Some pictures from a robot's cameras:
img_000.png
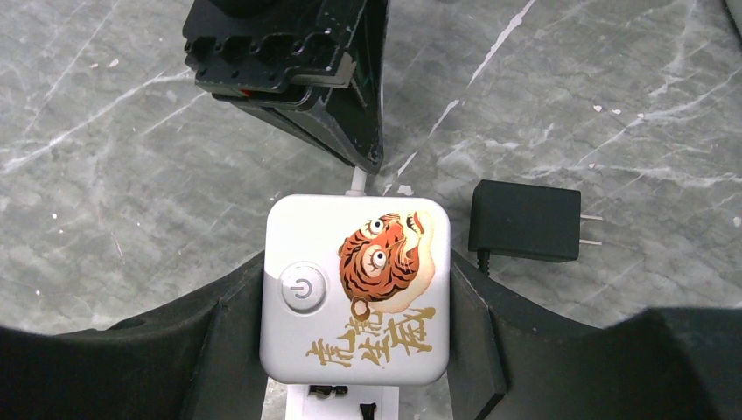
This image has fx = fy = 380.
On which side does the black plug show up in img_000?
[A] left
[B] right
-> B
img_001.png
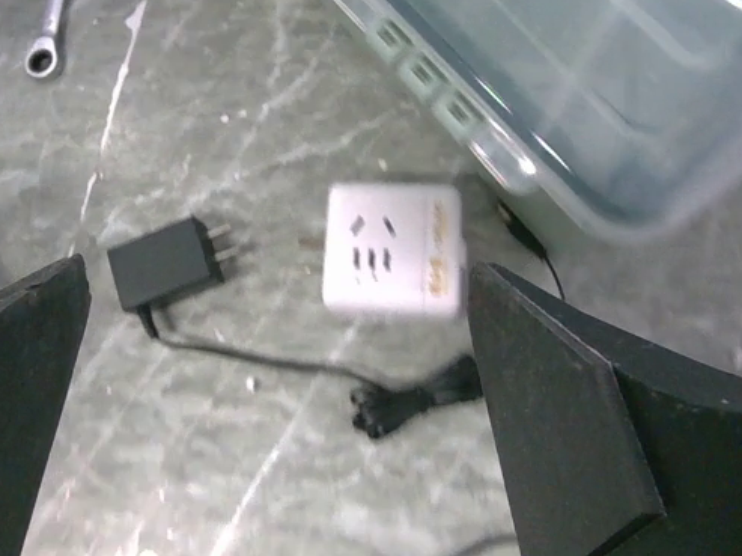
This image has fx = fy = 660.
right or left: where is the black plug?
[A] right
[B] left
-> B
